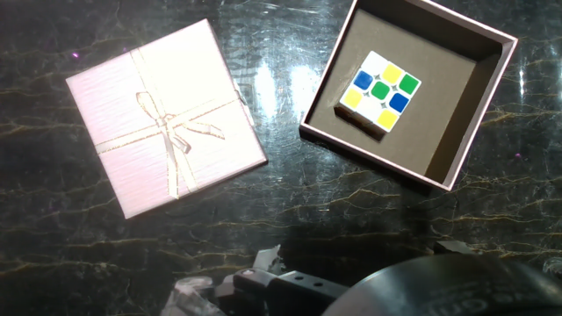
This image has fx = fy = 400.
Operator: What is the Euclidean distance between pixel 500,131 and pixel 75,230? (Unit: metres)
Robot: 0.463 metres
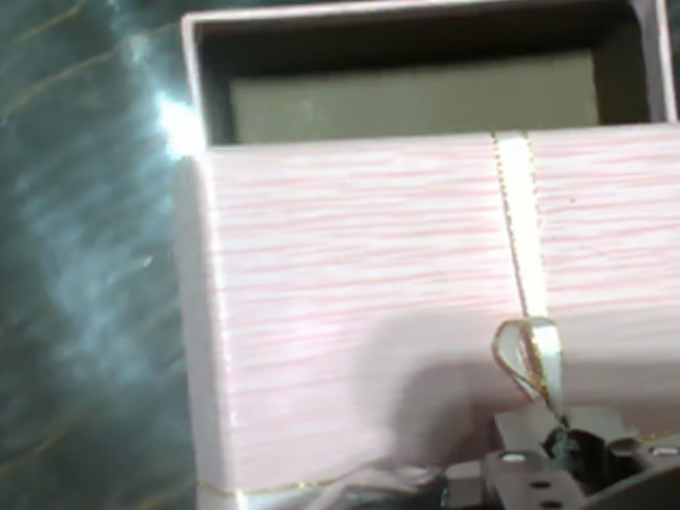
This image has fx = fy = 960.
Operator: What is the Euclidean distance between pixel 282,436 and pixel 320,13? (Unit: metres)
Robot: 0.154 metres
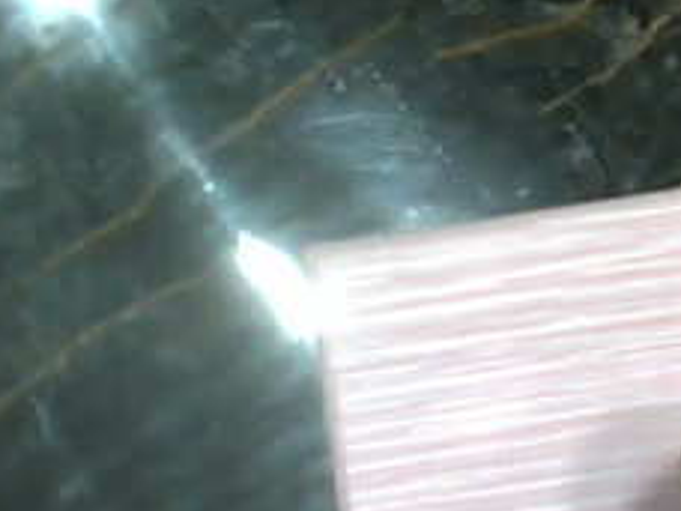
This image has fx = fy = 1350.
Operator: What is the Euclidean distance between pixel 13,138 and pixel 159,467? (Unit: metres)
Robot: 0.080 metres
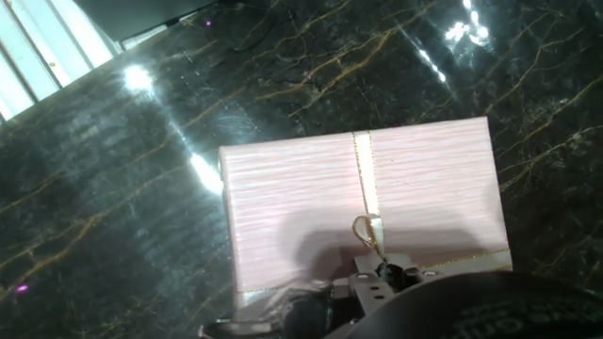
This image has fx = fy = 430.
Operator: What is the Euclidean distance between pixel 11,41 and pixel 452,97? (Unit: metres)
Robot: 0.330 metres
